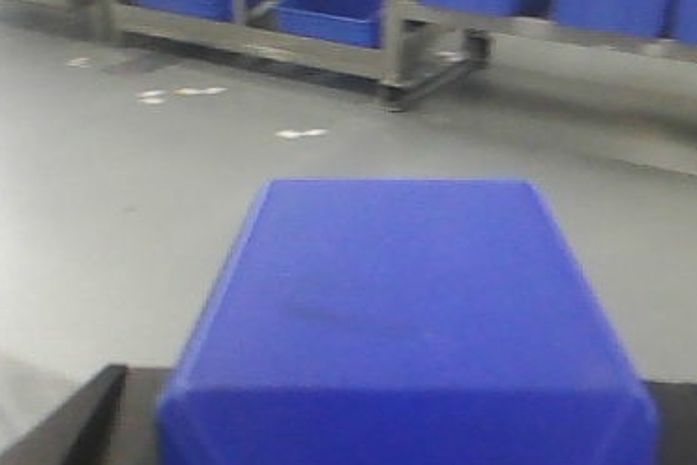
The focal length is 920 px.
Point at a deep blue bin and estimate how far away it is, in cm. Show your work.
Pixel: (409, 424)
Edges: (160, 454), (652, 454)
Size in the image = 652 - 160 = 492 px
True size ~ 4.5 cm
Distance = focal length * true size / size in the image = 920 * 4.5 / 492 = 8.4 cm
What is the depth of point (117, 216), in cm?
239.2
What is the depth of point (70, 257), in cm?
225.5
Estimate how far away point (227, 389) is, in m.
0.085
